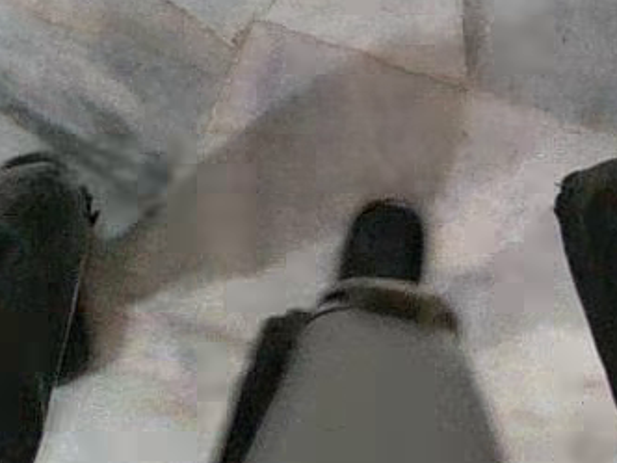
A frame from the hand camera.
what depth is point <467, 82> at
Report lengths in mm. 600
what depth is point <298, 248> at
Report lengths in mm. 640
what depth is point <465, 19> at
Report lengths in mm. 590
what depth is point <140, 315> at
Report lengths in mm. 671
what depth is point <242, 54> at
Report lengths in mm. 619
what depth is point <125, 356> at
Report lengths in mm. 685
